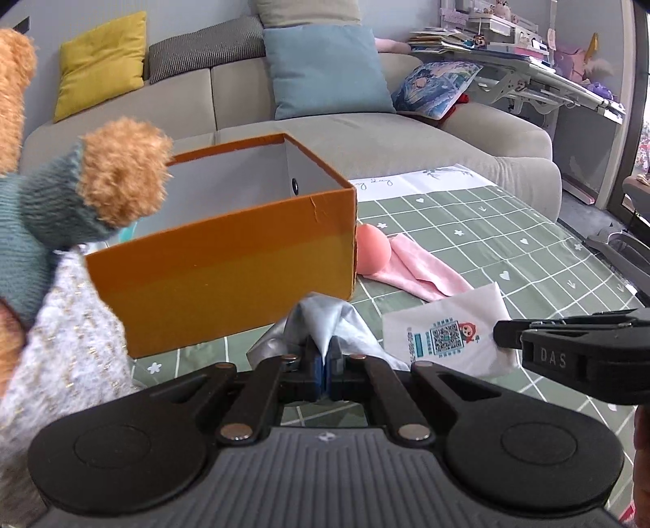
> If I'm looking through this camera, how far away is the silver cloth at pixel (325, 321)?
13.3 cm.
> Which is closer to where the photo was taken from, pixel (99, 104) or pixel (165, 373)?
Pixel (165, 373).
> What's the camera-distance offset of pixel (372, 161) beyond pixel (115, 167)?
51.9 cm.
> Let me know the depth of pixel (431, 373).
8.5 cm.
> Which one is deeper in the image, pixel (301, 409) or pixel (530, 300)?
Pixel (530, 300).
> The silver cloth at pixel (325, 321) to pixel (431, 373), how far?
5.9 cm.
